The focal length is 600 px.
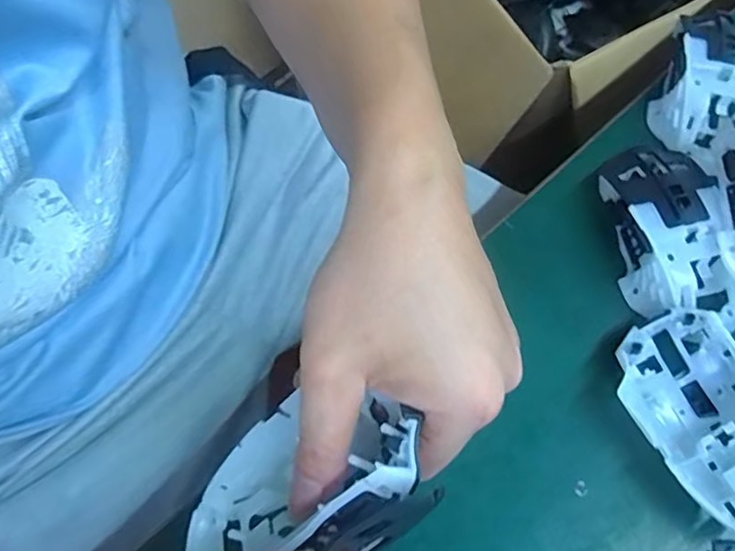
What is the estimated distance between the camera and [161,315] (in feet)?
1.26

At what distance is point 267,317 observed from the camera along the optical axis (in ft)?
1.46

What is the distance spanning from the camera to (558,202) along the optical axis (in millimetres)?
369

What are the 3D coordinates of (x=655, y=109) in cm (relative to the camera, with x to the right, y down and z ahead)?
(18.4, -10.7, 36.2)

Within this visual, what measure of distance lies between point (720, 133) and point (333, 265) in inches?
10.72

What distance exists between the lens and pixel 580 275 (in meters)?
0.34

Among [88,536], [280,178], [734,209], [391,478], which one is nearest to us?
[391,478]

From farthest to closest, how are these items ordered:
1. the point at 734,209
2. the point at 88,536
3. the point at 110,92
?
the point at 88,536 → the point at 110,92 → the point at 734,209

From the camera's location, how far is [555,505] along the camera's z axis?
0.938 feet

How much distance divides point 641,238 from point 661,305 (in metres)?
0.04

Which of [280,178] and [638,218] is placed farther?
[280,178]

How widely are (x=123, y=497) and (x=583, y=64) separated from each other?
18.34 inches

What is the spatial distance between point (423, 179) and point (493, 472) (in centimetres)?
15.8

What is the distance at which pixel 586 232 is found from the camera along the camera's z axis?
35.0cm

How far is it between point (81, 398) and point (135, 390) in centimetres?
3.3

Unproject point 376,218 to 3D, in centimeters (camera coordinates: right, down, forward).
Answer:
(0.4, -2.1, 22.0)

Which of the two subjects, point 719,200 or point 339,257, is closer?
point 339,257

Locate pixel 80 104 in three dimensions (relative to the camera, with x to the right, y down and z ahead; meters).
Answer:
(-0.141, -0.086, 0.324)

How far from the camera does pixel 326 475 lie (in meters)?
0.23

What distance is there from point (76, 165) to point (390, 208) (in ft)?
0.61

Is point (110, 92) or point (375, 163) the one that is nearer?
point (375, 163)

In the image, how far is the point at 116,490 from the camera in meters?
0.37

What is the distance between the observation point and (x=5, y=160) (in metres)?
0.28
